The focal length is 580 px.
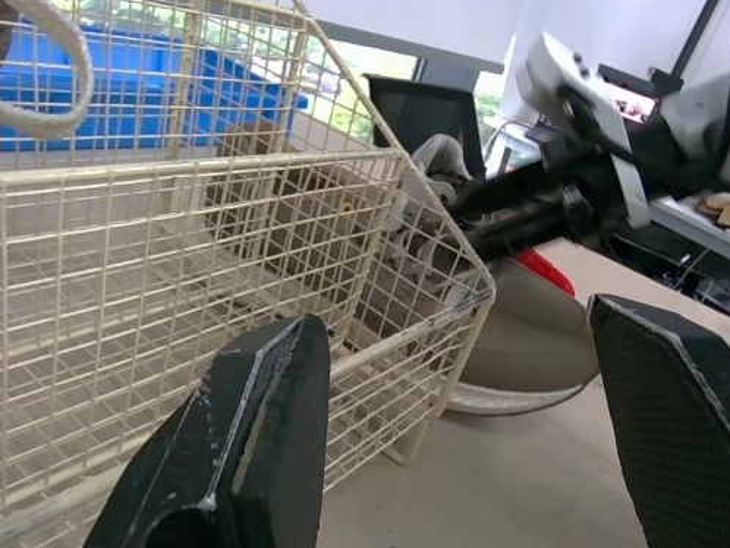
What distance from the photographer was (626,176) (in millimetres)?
272

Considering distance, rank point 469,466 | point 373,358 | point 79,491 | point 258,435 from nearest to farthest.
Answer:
point 258,435
point 79,491
point 373,358
point 469,466

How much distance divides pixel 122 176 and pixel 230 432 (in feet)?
0.366

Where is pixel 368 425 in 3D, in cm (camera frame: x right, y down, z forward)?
(0.2, 7.5, 28.5)

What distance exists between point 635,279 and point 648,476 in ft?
2.198

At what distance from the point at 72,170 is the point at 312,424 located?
0.323 ft

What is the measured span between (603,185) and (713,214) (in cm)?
111.3

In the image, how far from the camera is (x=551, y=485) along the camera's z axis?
0.297 m

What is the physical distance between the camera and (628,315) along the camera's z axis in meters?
0.086

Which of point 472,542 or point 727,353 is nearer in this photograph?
point 727,353

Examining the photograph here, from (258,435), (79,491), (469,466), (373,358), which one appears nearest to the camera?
(258,435)

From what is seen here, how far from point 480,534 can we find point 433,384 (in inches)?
2.80

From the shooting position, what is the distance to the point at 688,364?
6.8 cm

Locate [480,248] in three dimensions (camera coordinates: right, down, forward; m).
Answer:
(0.065, -0.014, 0.324)

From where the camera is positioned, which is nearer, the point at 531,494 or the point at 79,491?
the point at 79,491

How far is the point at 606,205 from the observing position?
0.283m

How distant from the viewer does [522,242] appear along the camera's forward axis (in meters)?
0.314

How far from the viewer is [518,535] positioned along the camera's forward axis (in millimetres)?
262

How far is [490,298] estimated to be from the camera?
250 millimetres

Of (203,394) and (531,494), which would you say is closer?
(203,394)

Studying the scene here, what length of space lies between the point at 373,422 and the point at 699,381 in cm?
23.2

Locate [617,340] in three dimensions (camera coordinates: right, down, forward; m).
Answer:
(0.040, 0.011, 0.089)

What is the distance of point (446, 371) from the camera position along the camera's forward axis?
0.281 metres
